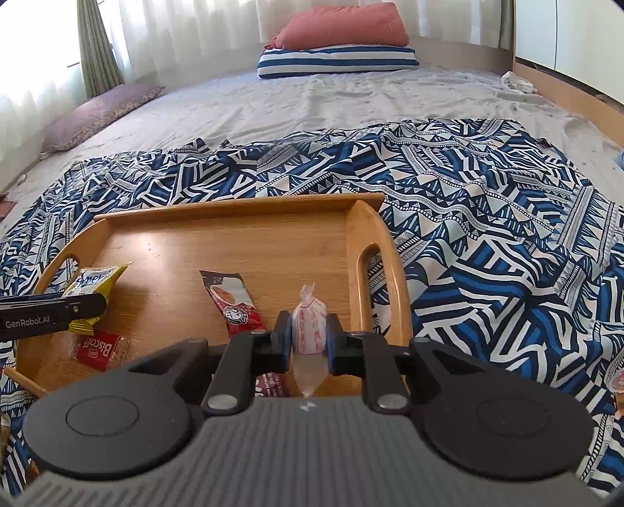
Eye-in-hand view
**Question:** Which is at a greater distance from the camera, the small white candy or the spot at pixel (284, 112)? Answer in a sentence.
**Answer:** The spot at pixel (284, 112) is the farther one.

